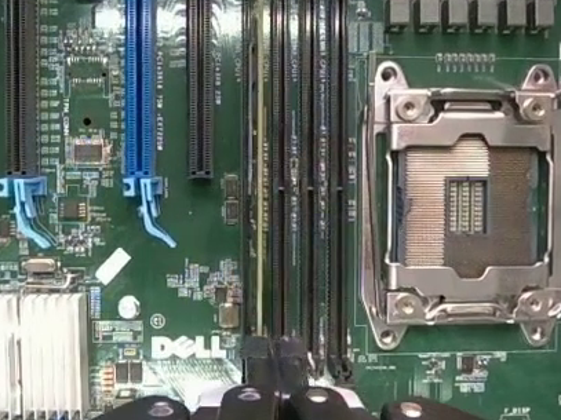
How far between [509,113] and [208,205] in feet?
0.371

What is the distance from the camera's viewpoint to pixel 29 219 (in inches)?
6.94

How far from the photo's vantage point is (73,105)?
18.5cm

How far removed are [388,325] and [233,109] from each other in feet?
0.313

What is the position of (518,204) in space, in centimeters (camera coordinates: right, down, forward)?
(8.6, -0.2, 20.1)

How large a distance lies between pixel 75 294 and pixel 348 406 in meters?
0.114

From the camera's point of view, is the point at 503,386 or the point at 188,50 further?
the point at 503,386

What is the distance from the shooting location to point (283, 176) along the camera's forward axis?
0.192m

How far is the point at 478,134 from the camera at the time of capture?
0.195m

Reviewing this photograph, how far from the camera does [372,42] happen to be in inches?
7.66

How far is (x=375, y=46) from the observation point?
7.66 inches

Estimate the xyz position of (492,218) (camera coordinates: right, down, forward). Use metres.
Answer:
(0.076, 0.003, 0.201)

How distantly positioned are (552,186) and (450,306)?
0.185 feet

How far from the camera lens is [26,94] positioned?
179 millimetres

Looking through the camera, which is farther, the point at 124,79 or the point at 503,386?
the point at 503,386

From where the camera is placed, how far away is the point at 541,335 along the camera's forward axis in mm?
209
